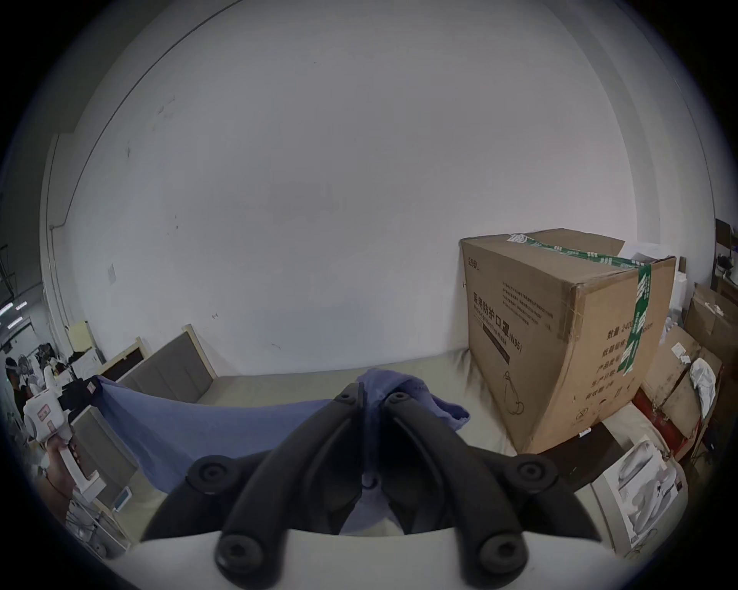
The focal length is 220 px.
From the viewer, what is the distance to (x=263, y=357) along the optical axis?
1.055 meters

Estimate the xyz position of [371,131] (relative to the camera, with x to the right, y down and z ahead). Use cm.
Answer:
(1.0, -62.9, 68.8)

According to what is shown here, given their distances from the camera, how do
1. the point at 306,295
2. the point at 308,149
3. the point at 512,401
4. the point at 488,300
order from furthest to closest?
the point at 306,295 → the point at 308,149 → the point at 488,300 → the point at 512,401

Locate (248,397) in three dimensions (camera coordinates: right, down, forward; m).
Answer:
(-0.599, 0.507, 0.899)

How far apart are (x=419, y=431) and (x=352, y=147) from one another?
899 millimetres

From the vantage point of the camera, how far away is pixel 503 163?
66.4 cm

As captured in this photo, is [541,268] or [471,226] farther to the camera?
[471,226]

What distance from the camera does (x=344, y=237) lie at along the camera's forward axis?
83.3cm

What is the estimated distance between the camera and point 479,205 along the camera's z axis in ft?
2.422

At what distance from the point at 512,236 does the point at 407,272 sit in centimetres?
45.7

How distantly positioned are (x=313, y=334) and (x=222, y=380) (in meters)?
0.731

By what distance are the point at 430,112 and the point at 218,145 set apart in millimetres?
964

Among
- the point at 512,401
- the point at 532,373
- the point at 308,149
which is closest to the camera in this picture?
the point at 532,373

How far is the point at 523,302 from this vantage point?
16.18 inches

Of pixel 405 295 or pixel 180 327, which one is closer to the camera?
pixel 405 295

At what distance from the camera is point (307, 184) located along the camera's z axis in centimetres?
77.3

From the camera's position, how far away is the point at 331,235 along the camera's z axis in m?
0.833

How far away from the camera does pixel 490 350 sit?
653mm

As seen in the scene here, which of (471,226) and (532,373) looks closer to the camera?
(532,373)

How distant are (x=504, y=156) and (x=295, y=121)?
86.4 cm

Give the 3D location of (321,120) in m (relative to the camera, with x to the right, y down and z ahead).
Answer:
(-0.192, -0.703, 0.679)

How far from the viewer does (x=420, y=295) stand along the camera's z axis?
0.886 meters

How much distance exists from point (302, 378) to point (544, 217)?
1346 millimetres
